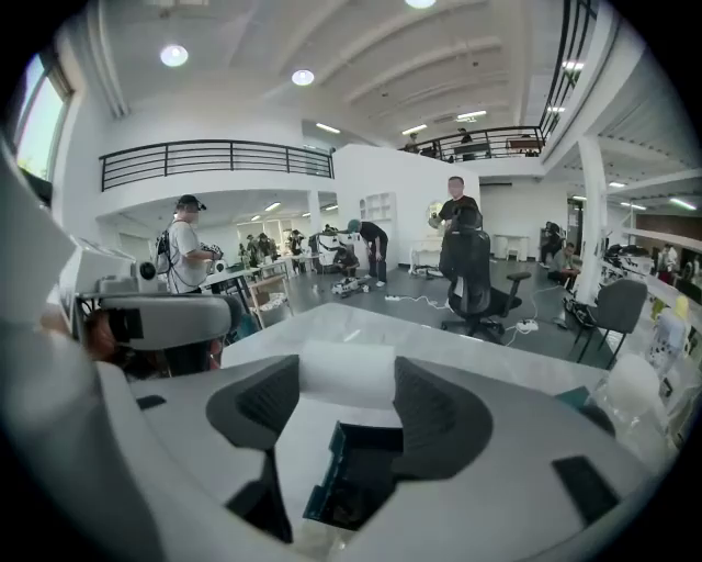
Between pixel (393, 191) and pixel (313, 141), the more distant from the lens is pixel (313, 141).
Looking through the camera, pixel (395, 167) is about 3.4 m away.
Seen from the camera, pixel (320, 274) lies at a depth of 4.3 m.
Measured from the camera, pixel (370, 177) is 3.9 m away.
The distance between the lens and pixel (336, 130) is 4.5 m.
From where the picture was taken, pixel (253, 200) is about 4.0 m away.
